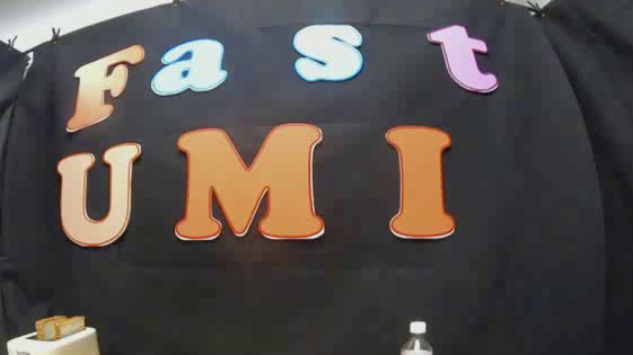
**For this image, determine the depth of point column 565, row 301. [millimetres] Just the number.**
722

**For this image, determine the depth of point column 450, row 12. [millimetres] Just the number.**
1011

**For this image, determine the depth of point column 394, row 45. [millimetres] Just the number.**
962

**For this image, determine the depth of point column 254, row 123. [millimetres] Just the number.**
889

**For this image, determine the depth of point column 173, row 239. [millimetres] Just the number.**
800

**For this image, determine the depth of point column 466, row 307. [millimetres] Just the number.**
738

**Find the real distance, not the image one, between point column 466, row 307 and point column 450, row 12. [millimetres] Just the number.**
983

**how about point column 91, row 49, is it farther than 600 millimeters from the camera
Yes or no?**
Yes.

